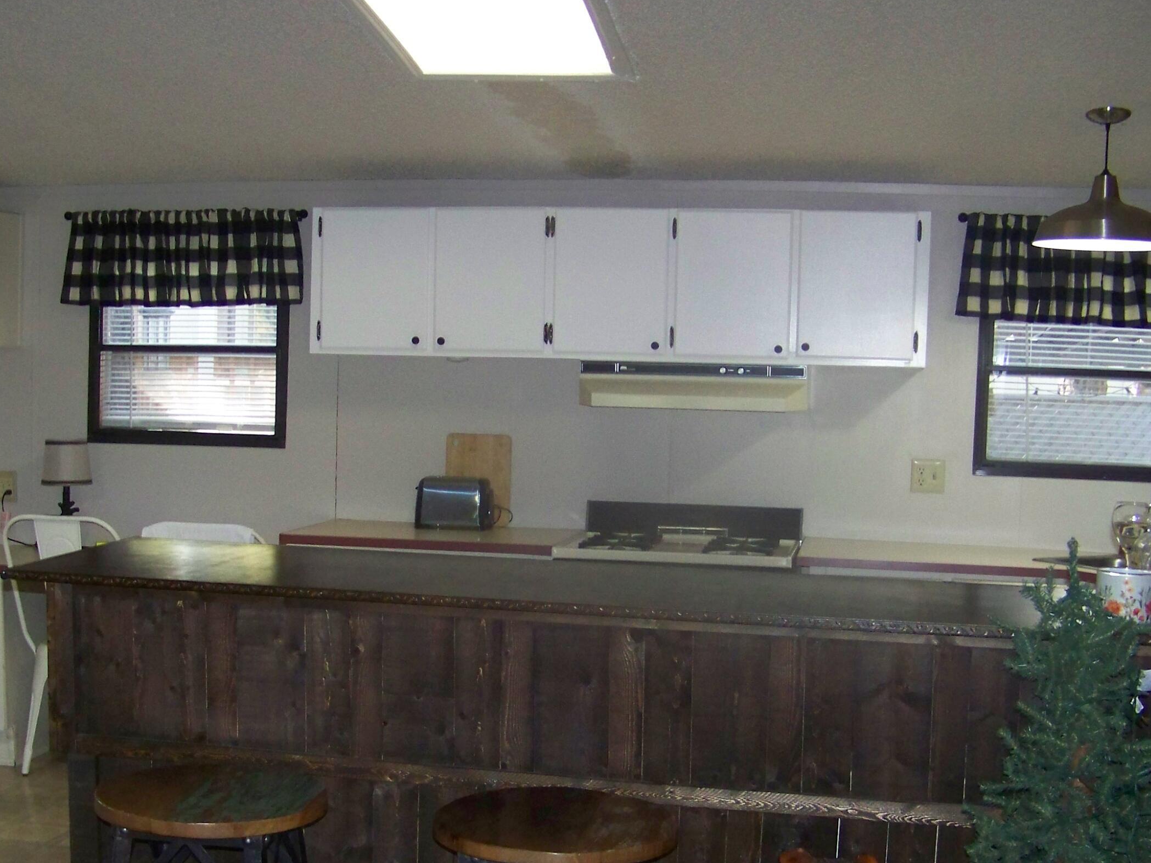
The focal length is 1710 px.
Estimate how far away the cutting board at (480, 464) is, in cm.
612.7
